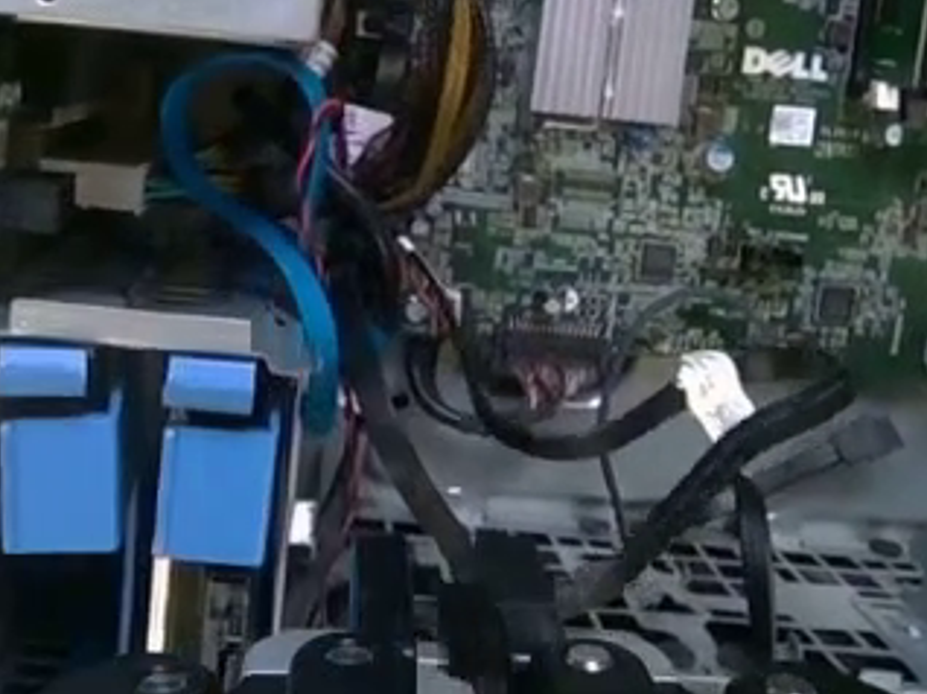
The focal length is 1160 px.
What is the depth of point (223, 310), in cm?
21.8
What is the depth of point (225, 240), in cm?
27.8
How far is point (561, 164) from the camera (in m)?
0.35
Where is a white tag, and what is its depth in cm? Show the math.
Location: (709, 377)
Edges: (695, 353), (731, 426)
Size in pixels = √((731 - 695)² + (426 - 353)²) = 81 px
Physical size ≈ 1.7 cm
Depth = focal length · physical size / size in pixels = 1160 · 1.7 / 81 = 24.3 cm
